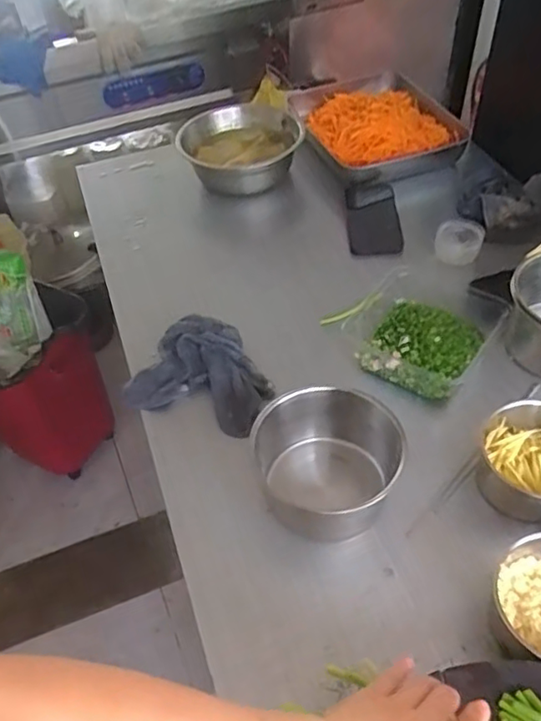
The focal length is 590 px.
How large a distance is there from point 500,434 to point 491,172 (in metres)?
0.519

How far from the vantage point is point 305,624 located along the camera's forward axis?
542 millimetres

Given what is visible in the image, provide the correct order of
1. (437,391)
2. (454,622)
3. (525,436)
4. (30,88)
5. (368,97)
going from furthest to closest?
1. (30,88)
2. (368,97)
3. (437,391)
4. (525,436)
5. (454,622)

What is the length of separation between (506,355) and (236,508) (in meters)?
0.377

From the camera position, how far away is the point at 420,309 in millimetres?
788

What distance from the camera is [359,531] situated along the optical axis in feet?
2.013

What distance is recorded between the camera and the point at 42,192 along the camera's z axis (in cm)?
195.6

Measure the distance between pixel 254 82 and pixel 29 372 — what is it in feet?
3.331

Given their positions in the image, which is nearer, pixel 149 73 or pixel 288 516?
pixel 288 516

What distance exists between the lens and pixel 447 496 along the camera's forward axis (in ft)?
2.106

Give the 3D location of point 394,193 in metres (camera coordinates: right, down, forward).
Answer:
(0.203, -0.268, 1.021)

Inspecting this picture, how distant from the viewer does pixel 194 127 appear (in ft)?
3.620

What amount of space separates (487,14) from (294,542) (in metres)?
0.962

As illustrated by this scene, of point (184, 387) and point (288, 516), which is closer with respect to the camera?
point (288, 516)

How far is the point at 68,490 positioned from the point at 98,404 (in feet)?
0.965

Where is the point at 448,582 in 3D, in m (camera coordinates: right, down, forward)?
(0.175, 0.219, 0.563)

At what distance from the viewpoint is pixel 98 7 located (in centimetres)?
160.3

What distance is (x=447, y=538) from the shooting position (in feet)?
1.986

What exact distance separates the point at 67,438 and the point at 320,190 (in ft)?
2.943

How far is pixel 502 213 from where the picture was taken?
93.4 centimetres

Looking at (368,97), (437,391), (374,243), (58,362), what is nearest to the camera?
(437,391)

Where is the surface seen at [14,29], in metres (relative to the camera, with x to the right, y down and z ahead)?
(-0.614, -0.780, 1.508)

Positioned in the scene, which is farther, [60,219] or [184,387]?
[60,219]
